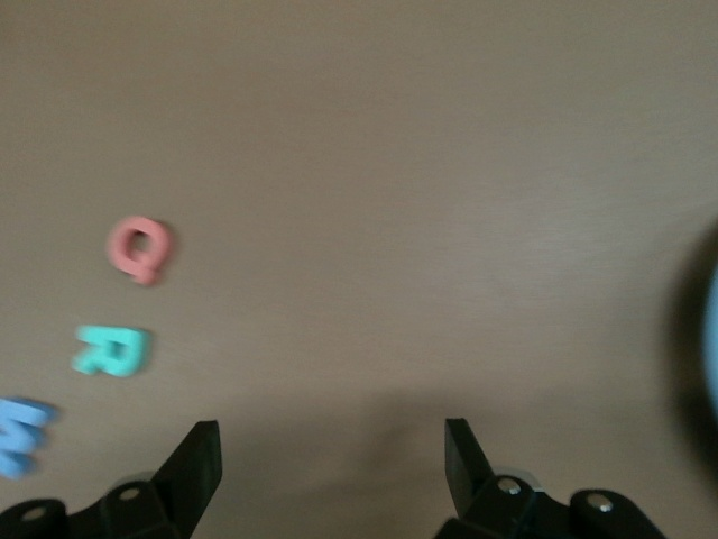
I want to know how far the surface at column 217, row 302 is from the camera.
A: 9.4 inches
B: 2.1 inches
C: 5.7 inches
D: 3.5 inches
A
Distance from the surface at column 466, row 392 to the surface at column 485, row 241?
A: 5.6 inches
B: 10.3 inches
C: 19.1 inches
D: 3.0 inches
D
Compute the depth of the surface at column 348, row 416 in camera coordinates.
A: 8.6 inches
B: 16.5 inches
A
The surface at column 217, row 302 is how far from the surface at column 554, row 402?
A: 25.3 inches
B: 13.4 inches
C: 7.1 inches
C
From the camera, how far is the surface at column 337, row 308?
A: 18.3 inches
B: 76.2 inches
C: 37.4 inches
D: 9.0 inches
D
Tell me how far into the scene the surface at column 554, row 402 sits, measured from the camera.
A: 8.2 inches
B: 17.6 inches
A
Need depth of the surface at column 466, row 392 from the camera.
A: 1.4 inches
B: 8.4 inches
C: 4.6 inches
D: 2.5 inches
B
